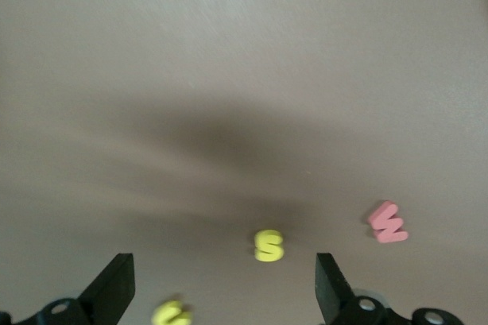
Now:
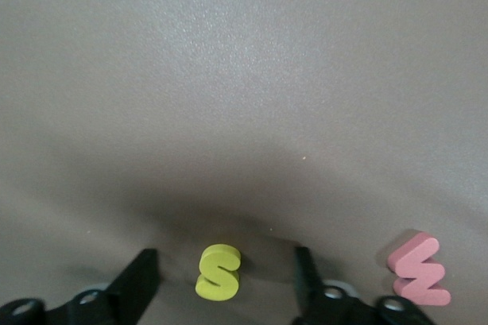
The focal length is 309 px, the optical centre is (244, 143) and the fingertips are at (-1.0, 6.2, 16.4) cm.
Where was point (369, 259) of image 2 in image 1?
[356, 221]
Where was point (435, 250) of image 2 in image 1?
[396, 211]
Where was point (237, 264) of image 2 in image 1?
[278, 239]
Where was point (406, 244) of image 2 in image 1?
[378, 209]
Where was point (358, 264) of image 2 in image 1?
[349, 225]
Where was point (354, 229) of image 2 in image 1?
[344, 206]
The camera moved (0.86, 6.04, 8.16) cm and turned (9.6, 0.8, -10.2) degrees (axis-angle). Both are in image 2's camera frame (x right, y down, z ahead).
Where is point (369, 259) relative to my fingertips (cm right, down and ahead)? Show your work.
Match in image 1: (356, 221)
Lens distortion: small
Corrected for the turn = (356, 221) rotated by (-9.6, -0.8, 10.2) degrees = (337, 298)
Shift in y = 298 - 259 = 39 px
Pixels from centre = 298 - 143 = 155 px
Depth = (focal length · move down - pixels from centre · move ahead) / shift = (309 · 6.04 - 155 · 8.16) / 39 = (1866.36 - 1264.8) / 39 = 601.56 / 39 = 15.4 cm
Right of the camera = (x - centre x) · depth / focal length = (369 - 244) · 15.4 / 309 = 6.2 cm
Down from the camera = (y - centre y) · depth / focal length = (259 - 143) · 15.4 / 309 = 5.8 cm
Offset = (right, down, depth) - fingertips = (6.2, 5.8, 15.4) - (-1.0, 6.2, 16.4) = (7.2, -0.4, -1.0) cm
Between the fingers? no
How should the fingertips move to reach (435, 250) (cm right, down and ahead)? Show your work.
Match in image 1: (396, 211)
Lens distortion: small
Corrected for the turn = (396, 211) rotated by (-9.6, -0.8, 10.2) degrees = (380, 295)
Shift in x = 380 - 435 = -55 px
Pixels from centre = 380 - 244 = 136 px
Depth = (focal length · move right - pixels from centre · move ahead) / shift = (309 · 0.86 - 136 · 8.16) / (-55) = (265.74 - 1109.76) / (-55) = -844.02 / (-55) = 15.3 cm
Right of the camera = (x - centre x) · depth / focal length = (435 - 244) · 15.3 / 309 = 9.5 cm
Down from the camera = (y - centre y) · depth / focal length = (250 - 143) · 15.3 / 309 = 5.3 cm
Offset = (right, down, depth) - fingertips = (9.5, 5.3, 15.3) - (-1.0, 6.2, 16.4) = (10.5, -0.9, -1.1) cm
Between the fingers? no
